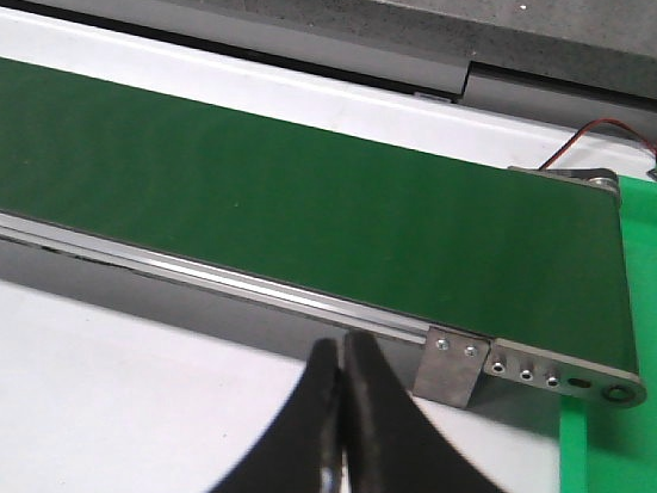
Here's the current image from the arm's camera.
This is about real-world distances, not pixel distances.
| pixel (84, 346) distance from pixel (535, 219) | 11.6 inches |
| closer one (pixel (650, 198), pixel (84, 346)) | pixel (84, 346) |
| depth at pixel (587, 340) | 12.4 inches |
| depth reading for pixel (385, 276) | 13.2 inches |
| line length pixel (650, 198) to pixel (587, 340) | 8.2 inches |
